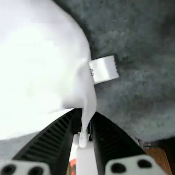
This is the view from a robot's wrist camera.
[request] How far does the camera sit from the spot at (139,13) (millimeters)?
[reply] 97 millimeters
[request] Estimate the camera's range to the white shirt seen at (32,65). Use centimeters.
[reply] 12.2 centimeters
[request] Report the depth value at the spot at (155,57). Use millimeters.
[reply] 124 millimeters
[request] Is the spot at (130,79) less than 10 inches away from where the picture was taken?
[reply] yes
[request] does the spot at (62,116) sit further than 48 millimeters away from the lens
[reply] yes
